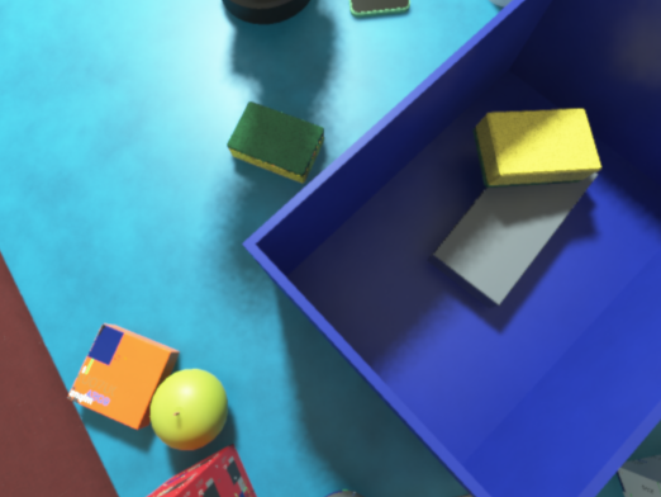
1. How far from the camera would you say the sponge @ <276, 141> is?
48.1 cm
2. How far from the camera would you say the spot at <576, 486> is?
27.9 cm
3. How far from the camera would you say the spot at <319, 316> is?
29.5 cm
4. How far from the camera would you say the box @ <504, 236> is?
44.9 cm
